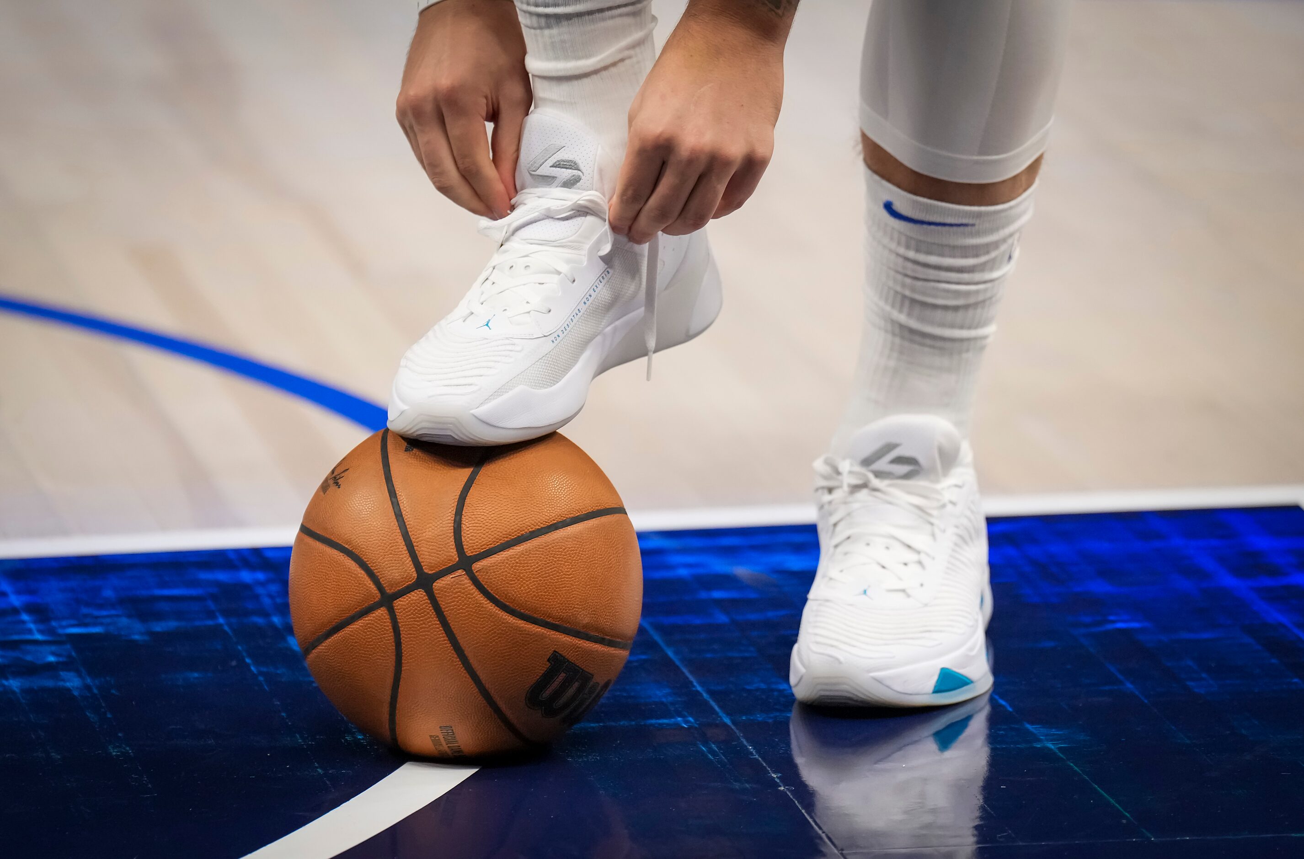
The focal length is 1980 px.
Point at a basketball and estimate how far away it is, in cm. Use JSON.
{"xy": [464, 592], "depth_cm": 130.7}
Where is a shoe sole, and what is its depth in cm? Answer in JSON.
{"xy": [595, 359], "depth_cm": 142.8}
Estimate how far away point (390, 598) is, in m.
1.312
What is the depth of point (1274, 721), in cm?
144.7
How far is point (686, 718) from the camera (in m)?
1.432
